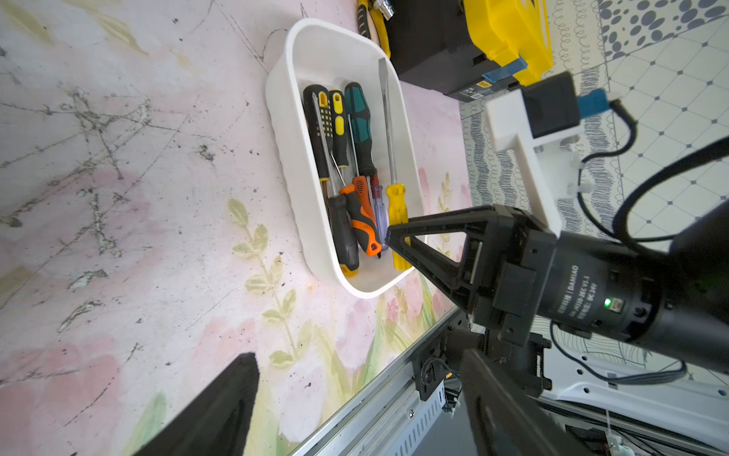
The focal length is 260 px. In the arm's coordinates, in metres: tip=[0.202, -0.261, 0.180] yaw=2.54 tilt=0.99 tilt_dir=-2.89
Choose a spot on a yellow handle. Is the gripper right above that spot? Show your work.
Yellow handle: pixel (396, 190)
Where the gripper would land: (215, 320)
Offset right in the image ~ 0.091 m
Offset up in the image ~ 0.097 m
Image right, in the arm's axes = (cos(yaw), sin(yaw)) = (cos(2.54), sin(2.54)) = (-0.824, 0.566)
Image up, in the arm's axes = (-sin(yaw), cos(yaw)) = (-0.566, -0.824)
Move = offset right * image right + offset up * image up = 0.091 * (-0.824, 0.566) + 0.097 * (-0.566, -0.824) = (-0.130, -0.028) m
Target = tip + move = (0.202, -0.261) + (-0.130, -0.028) = (0.072, -0.289) m
Distance to move = sqrt((-0.130)**2 + (-0.028)**2) = 0.133 m
Lined up (within 0.02 m)? 0.133 >= 0.02, so no
